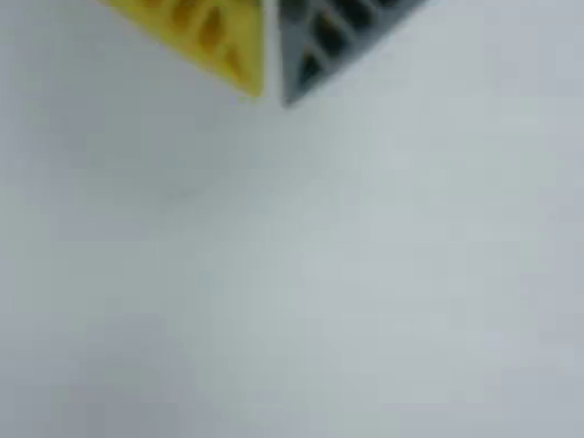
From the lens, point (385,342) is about 8 inches away.
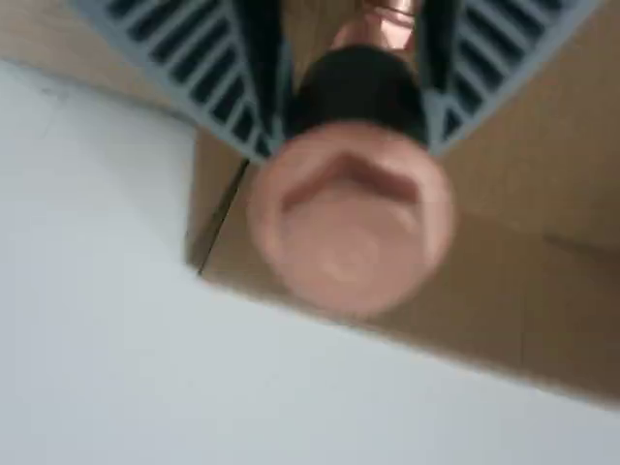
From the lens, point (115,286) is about 11 inches away.
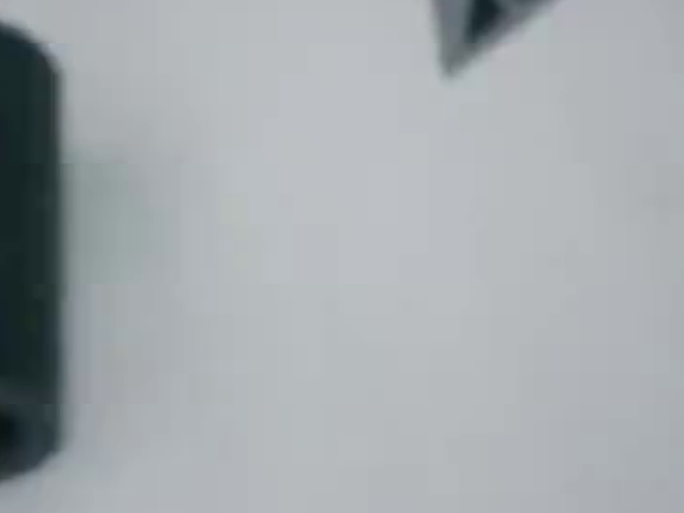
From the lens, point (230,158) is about 6 inches away.
